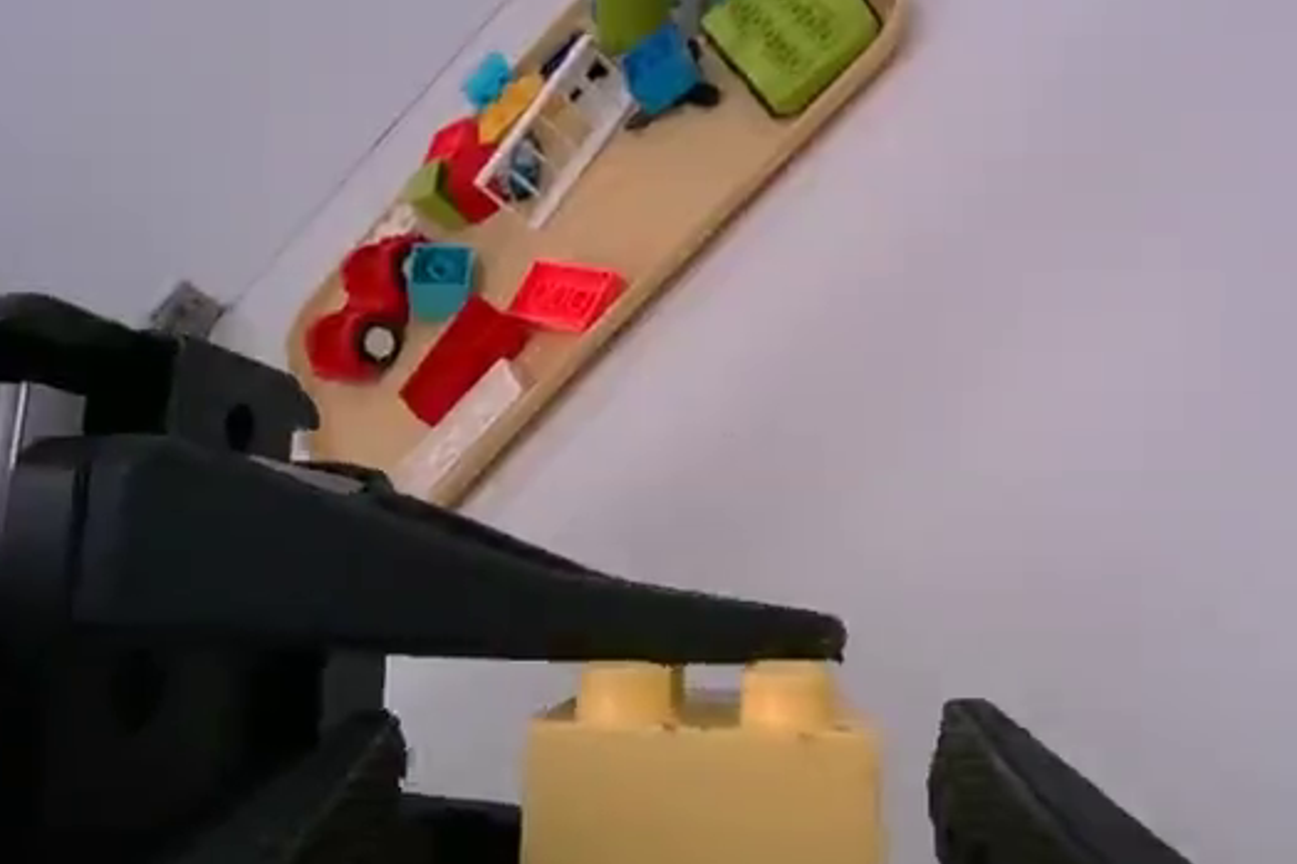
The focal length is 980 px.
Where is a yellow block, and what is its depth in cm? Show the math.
Location: (704, 840)
Edge pixels: (521, 813), (882, 813)
Size in pixels = 882 − 521 = 361 px
Actual size ≈ 3.3 cm
Distance = focal length × actual size ÷ size in pixels = 980 × 3.3 ÷ 361 = 9.0 cm
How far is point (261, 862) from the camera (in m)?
0.064
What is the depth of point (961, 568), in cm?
28.3
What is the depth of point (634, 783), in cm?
9.0
